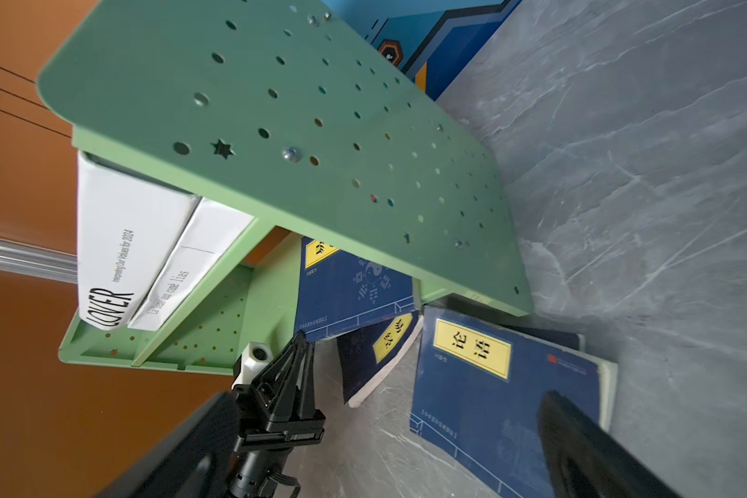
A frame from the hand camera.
Horizontal direction the navy book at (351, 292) must be moved in the image to align with the gripper: right.
The yellow title label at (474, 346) sits, compared with the navy book, to the right in the photo.
